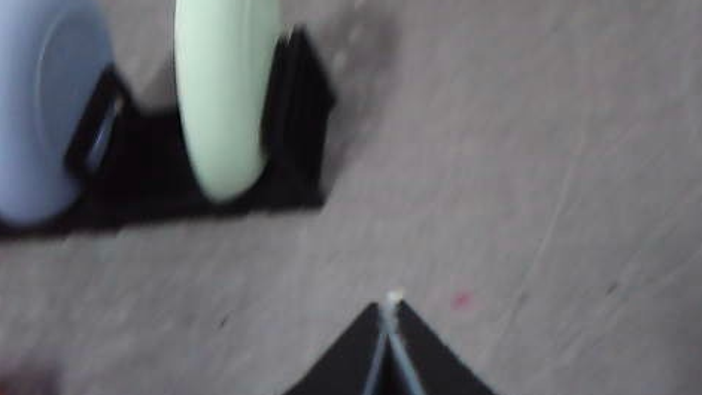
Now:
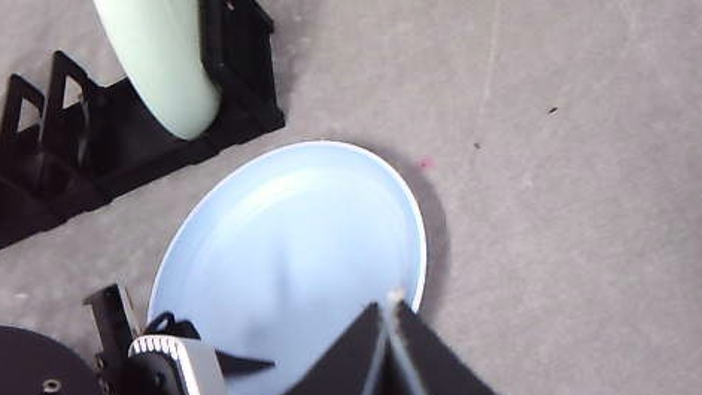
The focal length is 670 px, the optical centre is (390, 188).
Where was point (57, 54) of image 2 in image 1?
[107, 69]
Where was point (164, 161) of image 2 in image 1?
[187, 209]
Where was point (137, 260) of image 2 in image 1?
[129, 303]
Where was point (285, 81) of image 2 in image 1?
[333, 162]
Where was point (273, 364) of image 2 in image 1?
out of view
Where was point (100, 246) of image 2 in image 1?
[92, 278]
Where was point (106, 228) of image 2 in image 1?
[105, 258]
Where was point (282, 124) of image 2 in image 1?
[320, 207]
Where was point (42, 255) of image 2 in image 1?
[27, 267]
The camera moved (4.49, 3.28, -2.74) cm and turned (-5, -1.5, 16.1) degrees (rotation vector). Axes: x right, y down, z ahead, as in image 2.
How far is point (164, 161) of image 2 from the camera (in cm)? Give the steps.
Same point in image 1: (187, 209)
Lens distortion: small
Without the rotation = (187, 209) rotated by (5, 1.5, -16.1) degrees = (212, 204)
Shift in x = 212 - 164 = 48 px
Pixels from centre = 212 - 390 = -178 px
Depth = (focal length * move right - pixels from centre * move ahead) / shift = (670 * 4.49 - (-178) * (-2.74)) / 48 = (3008.3 - 487.72) / 48 = 2520.58 / 48 = 52.5 cm
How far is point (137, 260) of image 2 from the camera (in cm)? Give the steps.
Same point in image 1: (129, 303)
Lens distortion: small
Without the rotation = (129, 303) rotated by (5, 1.5, -16.1) degrees = (185, 307)
Shift in x = 185 - 137 = 48 px
Pixels from centre = 185 - 390 = -205 px
Depth = (focal length * move right - pixels from centre * move ahead) / shift = (670 * 4.49 - (-205) * (-2.74)) / 48 = (3008.3 - 561.7) / 48 = 2446.6 / 48 = 51.0 cm
